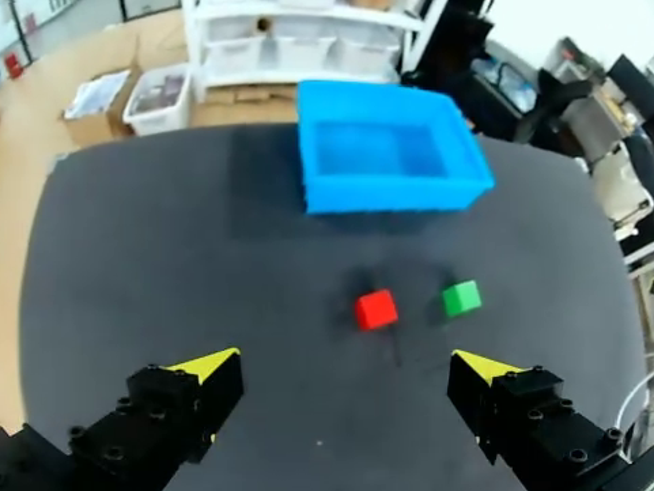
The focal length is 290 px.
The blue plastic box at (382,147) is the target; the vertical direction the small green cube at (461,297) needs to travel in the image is up.
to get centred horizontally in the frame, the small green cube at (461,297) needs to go left.
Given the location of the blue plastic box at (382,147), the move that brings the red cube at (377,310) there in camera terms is 2.2 cm to the right, 20.2 cm up and 11.9 cm forward.
